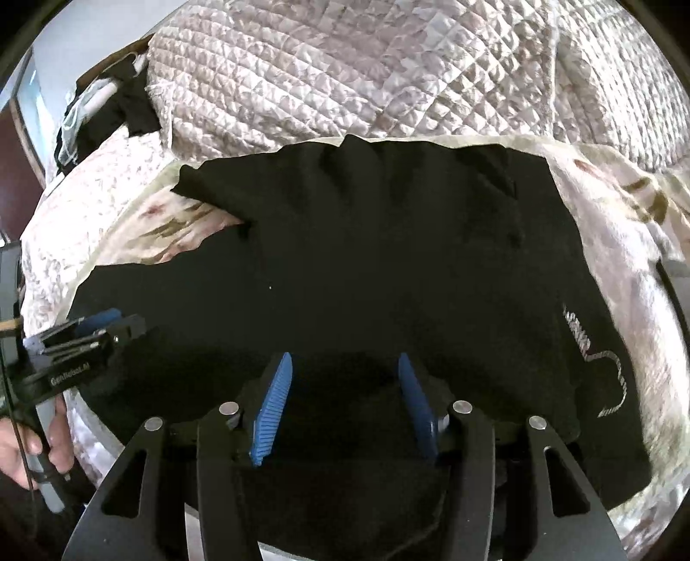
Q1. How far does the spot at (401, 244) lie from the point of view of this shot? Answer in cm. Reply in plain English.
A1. The camera sees the spot at (401, 244) at a depth of 18.5 centimetres.

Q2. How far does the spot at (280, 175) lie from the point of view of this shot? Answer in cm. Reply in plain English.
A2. Relative to the camera, the spot at (280, 175) sits at a depth of 28.2 centimetres.

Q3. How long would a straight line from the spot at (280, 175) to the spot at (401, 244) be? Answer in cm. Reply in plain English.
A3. The segment joining the spot at (280, 175) and the spot at (401, 244) has a length of 17.9 centimetres.

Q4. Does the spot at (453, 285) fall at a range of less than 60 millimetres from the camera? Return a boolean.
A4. False

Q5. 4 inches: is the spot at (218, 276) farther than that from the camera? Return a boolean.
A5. True

